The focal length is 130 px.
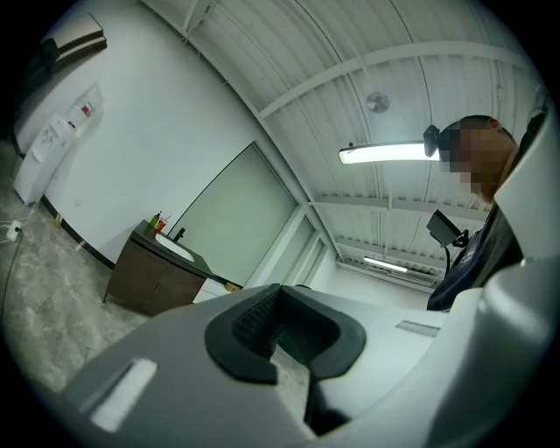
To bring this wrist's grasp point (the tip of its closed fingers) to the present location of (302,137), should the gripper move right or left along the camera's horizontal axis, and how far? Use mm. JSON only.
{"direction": "right", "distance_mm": 353}

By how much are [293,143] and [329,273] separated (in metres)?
4.161

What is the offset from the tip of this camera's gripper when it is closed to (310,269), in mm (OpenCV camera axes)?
(911, 1350, 3575)

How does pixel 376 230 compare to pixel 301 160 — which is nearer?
pixel 301 160

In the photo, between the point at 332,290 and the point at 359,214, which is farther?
the point at 332,290

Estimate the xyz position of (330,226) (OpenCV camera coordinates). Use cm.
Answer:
(139.3, 13.4, 343.4)

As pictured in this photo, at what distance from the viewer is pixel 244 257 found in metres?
2.164

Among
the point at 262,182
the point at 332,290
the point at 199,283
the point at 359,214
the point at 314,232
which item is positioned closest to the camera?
the point at 199,283

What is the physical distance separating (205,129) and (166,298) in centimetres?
190.0

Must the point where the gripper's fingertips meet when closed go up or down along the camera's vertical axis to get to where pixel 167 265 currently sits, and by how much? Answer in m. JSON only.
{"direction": "down", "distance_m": 0.313}

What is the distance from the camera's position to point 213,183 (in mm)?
1669

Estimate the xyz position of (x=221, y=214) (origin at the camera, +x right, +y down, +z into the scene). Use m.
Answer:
(-0.818, -0.093, 1.811)

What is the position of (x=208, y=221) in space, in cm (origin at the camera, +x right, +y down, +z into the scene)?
(-96.5, 0.8, 169.9)

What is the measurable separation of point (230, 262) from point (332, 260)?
358.0cm

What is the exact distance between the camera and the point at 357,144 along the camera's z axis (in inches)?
56.73

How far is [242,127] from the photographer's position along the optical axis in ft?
5.403

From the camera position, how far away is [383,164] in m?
1.418

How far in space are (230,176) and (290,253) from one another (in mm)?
2063

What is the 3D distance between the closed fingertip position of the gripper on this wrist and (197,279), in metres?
1.321

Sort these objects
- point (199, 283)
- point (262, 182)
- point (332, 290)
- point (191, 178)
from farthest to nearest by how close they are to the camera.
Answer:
point (332, 290) > point (262, 182) > point (191, 178) > point (199, 283)

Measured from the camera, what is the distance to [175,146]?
3.766 feet

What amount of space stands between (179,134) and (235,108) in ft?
2.918

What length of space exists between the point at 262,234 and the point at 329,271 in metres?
3.165

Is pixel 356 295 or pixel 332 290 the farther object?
pixel 332 290

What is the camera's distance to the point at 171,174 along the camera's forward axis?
1187mm

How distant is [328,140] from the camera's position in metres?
1.626

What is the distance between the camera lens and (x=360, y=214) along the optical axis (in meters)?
2.468
